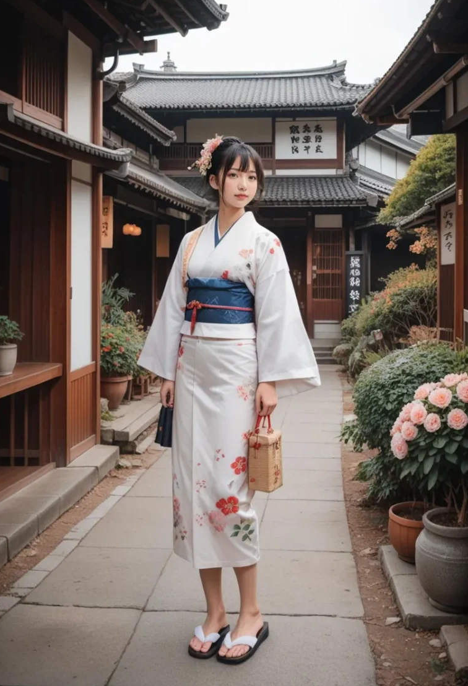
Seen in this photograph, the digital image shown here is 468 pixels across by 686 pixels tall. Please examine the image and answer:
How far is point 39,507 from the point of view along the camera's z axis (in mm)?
5345

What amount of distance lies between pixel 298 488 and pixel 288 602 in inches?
103

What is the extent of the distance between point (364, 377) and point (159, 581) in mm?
2297

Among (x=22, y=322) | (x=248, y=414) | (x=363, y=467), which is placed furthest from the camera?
(x=22, y=322)

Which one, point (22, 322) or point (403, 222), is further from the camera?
point (403, 222)

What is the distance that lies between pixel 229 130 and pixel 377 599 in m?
18.9

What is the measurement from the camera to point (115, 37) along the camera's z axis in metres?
7.36

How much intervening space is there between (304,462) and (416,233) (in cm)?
1000

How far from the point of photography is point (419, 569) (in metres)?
3.75

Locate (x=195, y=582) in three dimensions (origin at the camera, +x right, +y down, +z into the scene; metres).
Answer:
(-0.22, 1.38, 4.27)

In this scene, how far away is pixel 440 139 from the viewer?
13806mm

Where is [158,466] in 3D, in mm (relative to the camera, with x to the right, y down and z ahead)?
(-752, 1234, 7422)

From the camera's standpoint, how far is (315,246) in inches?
771

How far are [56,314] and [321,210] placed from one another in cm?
1408

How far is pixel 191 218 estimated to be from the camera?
1892cm

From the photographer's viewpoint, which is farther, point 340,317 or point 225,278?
point 340,317

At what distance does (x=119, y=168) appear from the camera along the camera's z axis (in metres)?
7.03

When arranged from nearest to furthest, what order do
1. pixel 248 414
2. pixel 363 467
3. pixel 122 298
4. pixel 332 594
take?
1. pixel 248 414
2. pixel 332 594
3. pixel 363 467
4. pixel 122 298

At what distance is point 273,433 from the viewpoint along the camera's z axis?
3337 millimetres

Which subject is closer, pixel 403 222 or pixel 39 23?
pixel 39 23

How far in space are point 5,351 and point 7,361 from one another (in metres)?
0.08

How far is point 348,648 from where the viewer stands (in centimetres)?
344

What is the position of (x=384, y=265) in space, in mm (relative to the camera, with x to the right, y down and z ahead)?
(4490, -2315, 22097)
